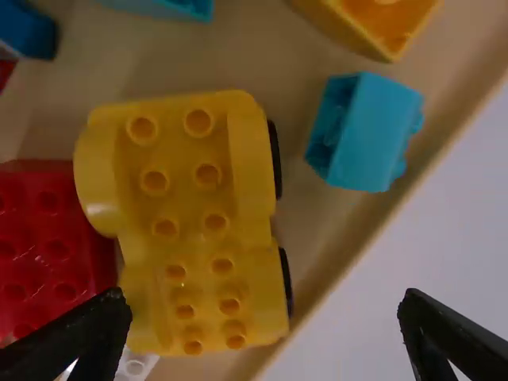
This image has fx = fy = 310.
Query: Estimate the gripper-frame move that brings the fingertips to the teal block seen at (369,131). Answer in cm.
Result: 3.0 right / 5.0 up / 1.6 forward
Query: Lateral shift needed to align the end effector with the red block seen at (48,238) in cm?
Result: 7.1 left
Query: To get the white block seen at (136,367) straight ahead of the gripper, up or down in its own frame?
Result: down
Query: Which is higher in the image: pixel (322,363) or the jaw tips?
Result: the jaw tips
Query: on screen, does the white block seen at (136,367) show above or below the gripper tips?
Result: below
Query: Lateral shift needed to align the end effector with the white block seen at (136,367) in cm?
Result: 5.6 left
